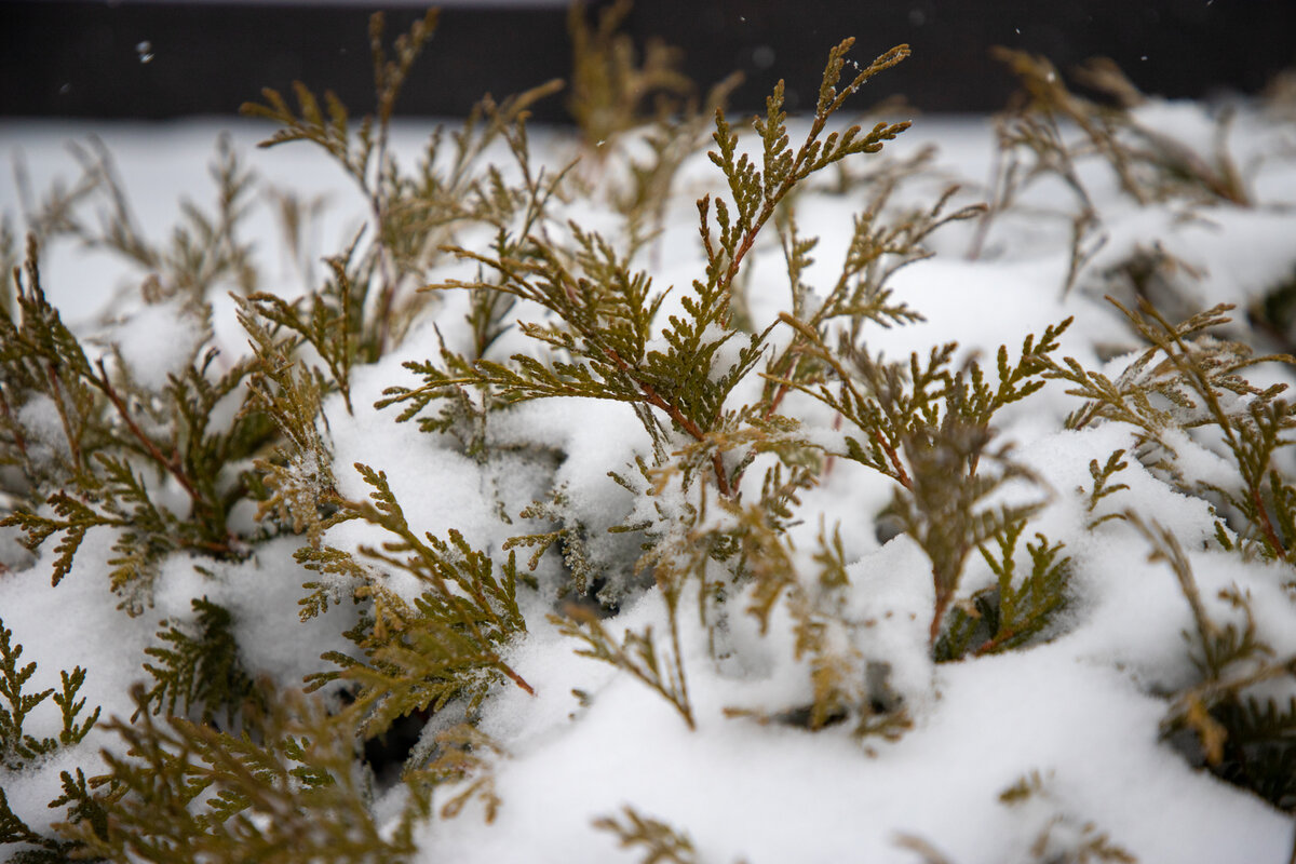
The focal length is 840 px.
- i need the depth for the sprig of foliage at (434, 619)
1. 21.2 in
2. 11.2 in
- 2. 11.2 in
